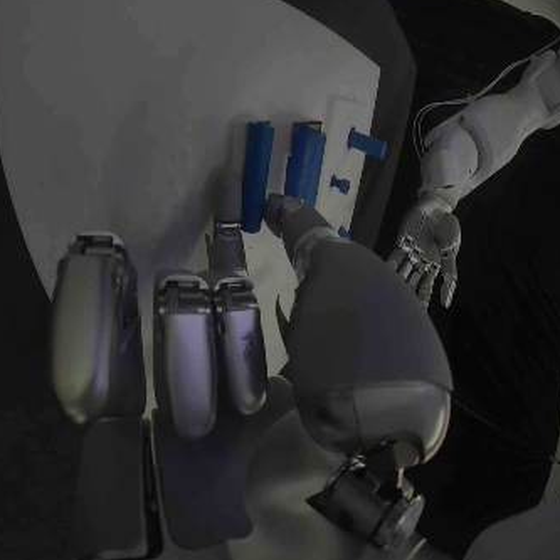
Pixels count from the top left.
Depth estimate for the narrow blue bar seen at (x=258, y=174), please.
The camera is 12.9 centimetres from the narrow blue bar seen at (x=258, y=174).
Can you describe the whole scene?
A close-up grey robotic hand extends over a pale table, with its fingertips near upright blue pieces. Smaller blue parts sit on a light-coloured board beside them. To the right, a light-coloured robotic arm hangs with its hand open against a dark background.
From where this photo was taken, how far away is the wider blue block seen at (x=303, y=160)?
It's 14.5 centimetres away.
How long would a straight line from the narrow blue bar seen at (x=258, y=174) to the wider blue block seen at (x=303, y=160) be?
Looks like 3.7 centimetres.
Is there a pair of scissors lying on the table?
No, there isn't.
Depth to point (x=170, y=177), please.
Estimated at 10.3 centimetres.
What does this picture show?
A robotic hand with metallic grey fingers reaches toward blue pieces on a pale tabletop, with another robotic hand off to the side.
